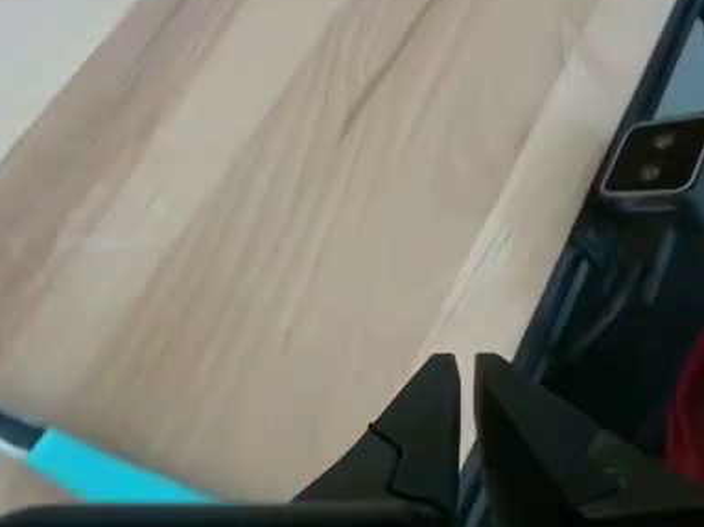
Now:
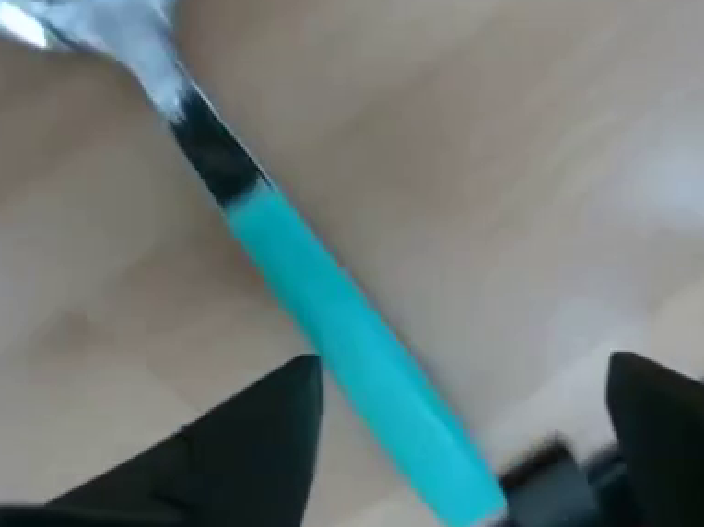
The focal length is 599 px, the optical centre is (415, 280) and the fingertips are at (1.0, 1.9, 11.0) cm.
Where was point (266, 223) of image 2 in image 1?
[55, 455]
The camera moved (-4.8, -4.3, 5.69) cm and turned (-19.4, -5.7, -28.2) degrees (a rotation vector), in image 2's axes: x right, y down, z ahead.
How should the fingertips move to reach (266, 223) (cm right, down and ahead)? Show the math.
Match in image 1: (55, 455)
Lens distortion: small
With the camera's turn undone = (55, 455) rotated by (19.4, 5.7, 28.2) degrees = (138, 85)
Shift in y = 85 - 223 = -138 px
Pixels from centre = 85 - 280 = -195 px
Depth = (focal length * move down - pixels from centre * move ahead) / shift = (599 * (-4.3) - (-195) * 5.69) / (-138) = (-2575.7 - (-1109.55)) / (-138) = -1466.15 / (-138) = 10.6 cm
Right of the camera = (x - centre x) * depth / focal length = (266 - 415) * 10.6 / 599 = -2.6 cm
Down from the camera = (y - centre y) * depth / focal length = (223 - 280) * 10.6 / 599 = -1.0 cm
Offset = (right, down, depth) - fingertips = (-2.6, -1.0, 10.6) - (1.0, 1.9, 11.0) = (-3.6, -2.9, -0.4) cm
If I closed now, would that point be between the fingertips? no
